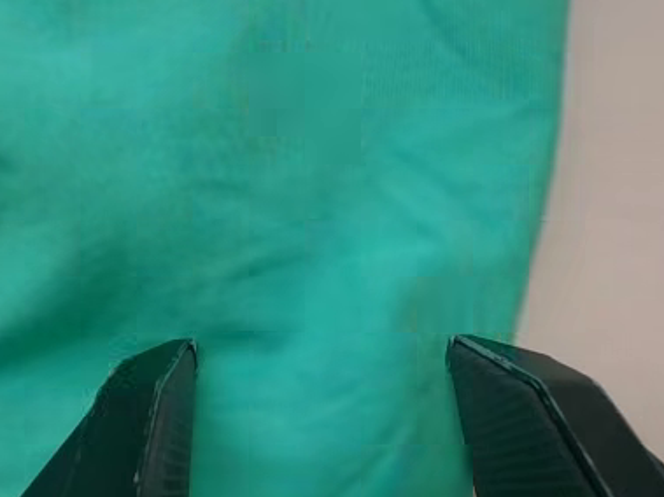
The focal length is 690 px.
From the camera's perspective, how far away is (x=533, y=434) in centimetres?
7.5

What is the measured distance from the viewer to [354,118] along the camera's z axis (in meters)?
0.107

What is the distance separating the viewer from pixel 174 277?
97 mm

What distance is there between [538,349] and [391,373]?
0.085ft

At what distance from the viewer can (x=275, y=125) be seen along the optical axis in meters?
0.103

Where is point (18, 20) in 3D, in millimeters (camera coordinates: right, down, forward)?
(-45, -33, 96)

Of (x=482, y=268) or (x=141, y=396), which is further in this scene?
(x=482, y=268)

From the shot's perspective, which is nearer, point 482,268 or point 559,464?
point 559,464

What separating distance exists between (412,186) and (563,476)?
0.051m

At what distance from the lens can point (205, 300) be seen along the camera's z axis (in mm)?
98

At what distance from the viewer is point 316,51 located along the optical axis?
10.7 centimetres

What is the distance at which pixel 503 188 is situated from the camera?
0.364 feet

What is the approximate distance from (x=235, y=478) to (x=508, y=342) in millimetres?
45

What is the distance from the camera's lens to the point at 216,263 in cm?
9.8

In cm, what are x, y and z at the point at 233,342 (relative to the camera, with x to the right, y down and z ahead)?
(-1.4, 1.3, 9.8)

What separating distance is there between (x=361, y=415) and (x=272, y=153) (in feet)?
0.131

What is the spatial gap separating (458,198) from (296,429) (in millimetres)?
42

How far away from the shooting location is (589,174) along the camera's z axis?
119 millimetres

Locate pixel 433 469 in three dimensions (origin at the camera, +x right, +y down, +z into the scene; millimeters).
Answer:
(14, 31, 97)

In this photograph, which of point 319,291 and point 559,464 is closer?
point 559,464

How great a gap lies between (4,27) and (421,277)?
0.227 feet
